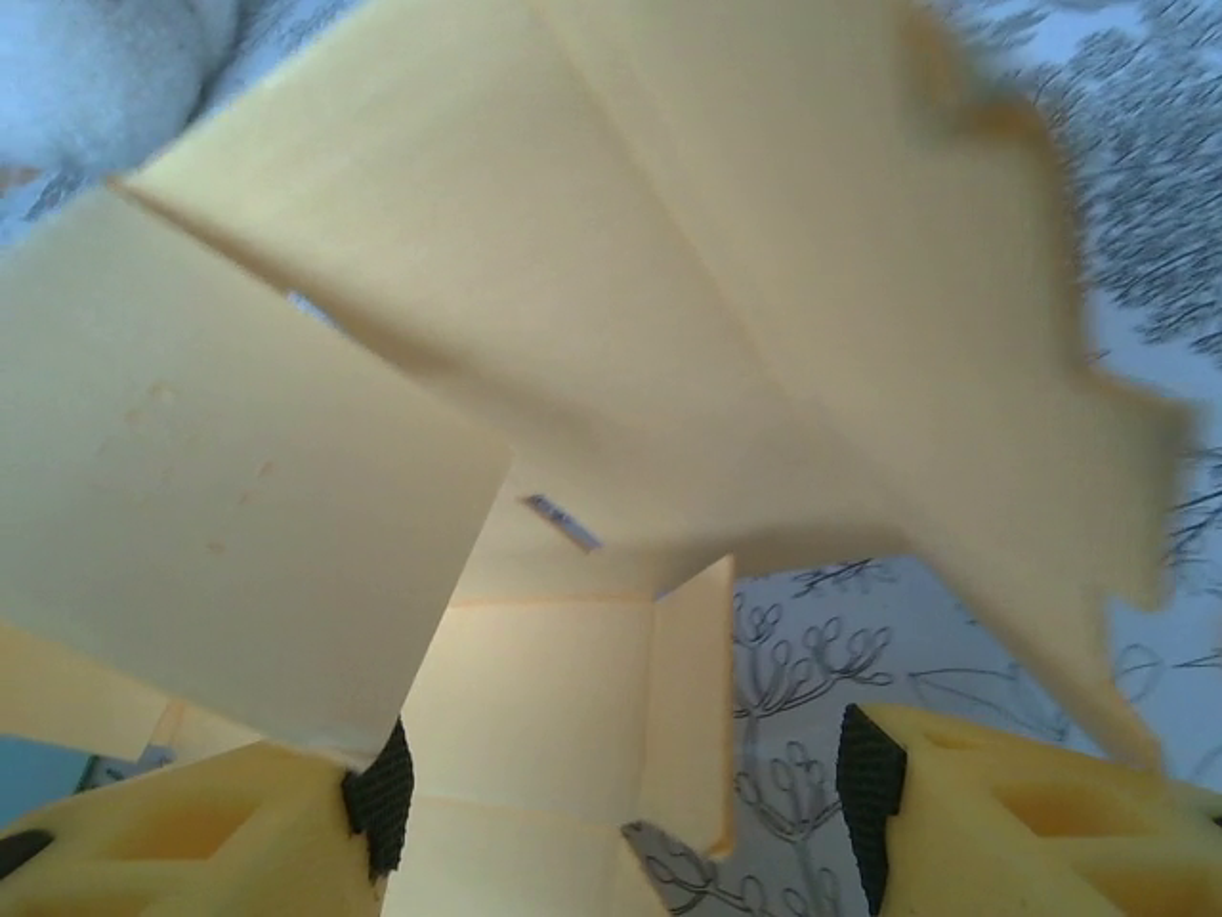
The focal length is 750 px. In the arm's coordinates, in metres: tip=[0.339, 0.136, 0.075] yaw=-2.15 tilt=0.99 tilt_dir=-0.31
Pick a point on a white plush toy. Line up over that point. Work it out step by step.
White plush toy: at (104, 77)
Where the gripper would land: (744, 782)
Error right in the image ≈ -0.228 m
Error up in the image ≈ 0.272 m
Image right, in the arm's axes = (cos(yaw), sin(yaw)) = (cos(-2.15), sin(-2.15)) = (-0.547, -0.837)
Image up, in the arm's axes = (-sin(yaw), cos(yaw)) = (0.837, -0.547)
Move = error right × image right + error up × image up = -0.228 × (-0.547, -0.837) + 0.272 × (0.837, -0.547) = (0.352, 0.042) m
Target = tip + move = (0.339, 0.136) + (0.352, 0.042) = (0.691, 0.178) m
Length of the move = √(0.352² + 0.042²) = 0.354 m
Lined up already (within 0.02 m)? 0.354 ≥ 0.02, so no
